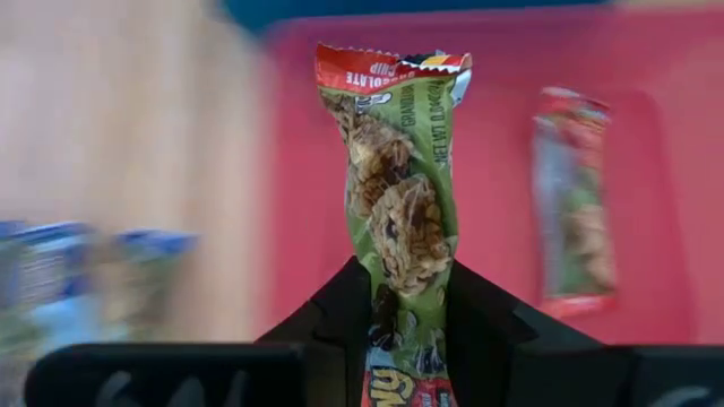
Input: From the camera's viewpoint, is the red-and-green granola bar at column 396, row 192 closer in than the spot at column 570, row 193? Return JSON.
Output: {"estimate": true}
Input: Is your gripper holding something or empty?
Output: The gripper is holding a packaged snack between its fingers.
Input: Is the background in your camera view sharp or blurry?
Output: The background is blurry, while the item closest to the camera is much sharper.
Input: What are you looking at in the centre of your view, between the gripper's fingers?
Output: A wrapped granola bar
